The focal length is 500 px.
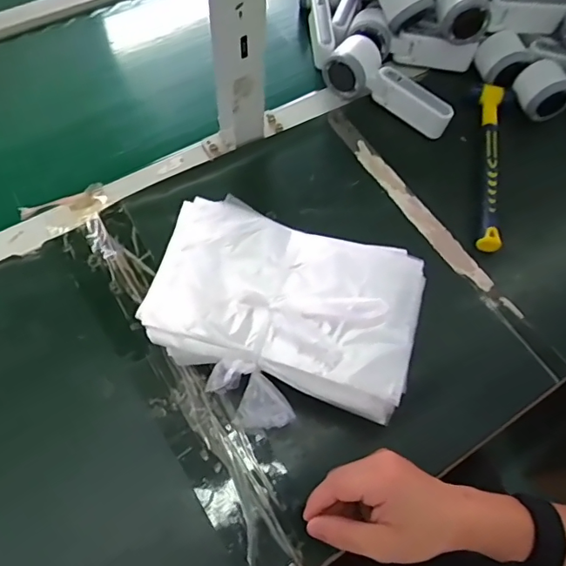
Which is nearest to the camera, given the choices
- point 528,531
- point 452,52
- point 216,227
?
point 528,531

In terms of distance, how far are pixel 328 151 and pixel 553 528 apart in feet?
1.451

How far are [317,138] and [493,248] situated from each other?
24.2cm

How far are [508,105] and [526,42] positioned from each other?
7.5 centimetres

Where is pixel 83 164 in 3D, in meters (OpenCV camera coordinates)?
(-0.240, -0.143, 0.604)

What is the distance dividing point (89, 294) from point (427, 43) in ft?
1.655

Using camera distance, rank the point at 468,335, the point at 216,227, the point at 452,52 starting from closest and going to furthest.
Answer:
the point at 216,227
the point at 468,335
the point at 452,52

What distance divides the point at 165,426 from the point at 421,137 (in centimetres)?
45.1

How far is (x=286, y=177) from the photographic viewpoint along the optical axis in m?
0.581

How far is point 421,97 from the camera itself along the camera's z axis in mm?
590

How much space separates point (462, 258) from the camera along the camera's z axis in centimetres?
54.4

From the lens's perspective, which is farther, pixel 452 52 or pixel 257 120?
pixel 452 52

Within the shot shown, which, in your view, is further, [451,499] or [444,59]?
[444,59]

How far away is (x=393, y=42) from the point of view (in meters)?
0.643

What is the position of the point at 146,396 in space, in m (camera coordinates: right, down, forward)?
(-0.127, 0.106, 0.467)

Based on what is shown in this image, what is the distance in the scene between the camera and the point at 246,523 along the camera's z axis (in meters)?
0.424

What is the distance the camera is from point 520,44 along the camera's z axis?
0.599 m

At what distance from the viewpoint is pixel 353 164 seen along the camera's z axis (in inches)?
23.73

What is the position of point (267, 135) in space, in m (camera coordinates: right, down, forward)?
(-0.019, -0.181, 0.616)

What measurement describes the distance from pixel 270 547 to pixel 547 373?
0.311 m

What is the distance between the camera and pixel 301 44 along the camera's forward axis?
0.715 meters

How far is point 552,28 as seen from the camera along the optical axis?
634 mm

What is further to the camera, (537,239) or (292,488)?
(537,239)
